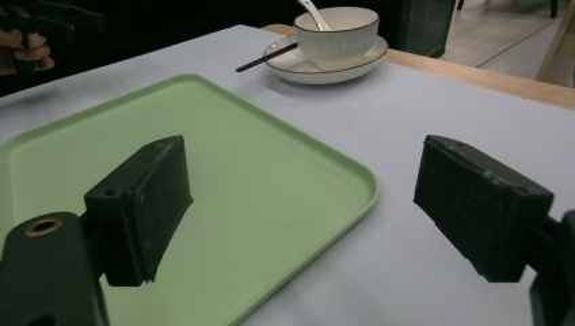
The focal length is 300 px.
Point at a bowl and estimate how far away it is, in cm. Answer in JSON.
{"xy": [334, 48], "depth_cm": 37.1}
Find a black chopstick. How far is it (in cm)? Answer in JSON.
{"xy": [292, 45], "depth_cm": 43.8}
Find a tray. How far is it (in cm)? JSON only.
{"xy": [282, 193], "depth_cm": 25.2}
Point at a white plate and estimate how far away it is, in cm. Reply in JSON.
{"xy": [304, 74], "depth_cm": 37.4}
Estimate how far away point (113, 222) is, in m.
0.07
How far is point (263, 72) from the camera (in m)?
0.47
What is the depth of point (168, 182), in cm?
8.6
